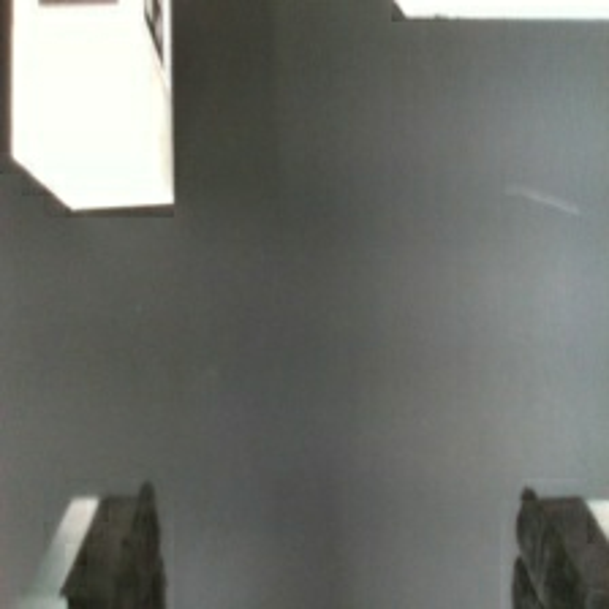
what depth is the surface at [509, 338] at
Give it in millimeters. 138
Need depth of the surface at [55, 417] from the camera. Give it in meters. 0.126
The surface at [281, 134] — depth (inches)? 5.4
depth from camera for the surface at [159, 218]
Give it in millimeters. 133
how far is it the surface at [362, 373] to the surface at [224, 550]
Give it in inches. 2.0
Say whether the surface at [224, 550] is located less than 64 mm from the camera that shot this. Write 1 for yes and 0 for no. 0
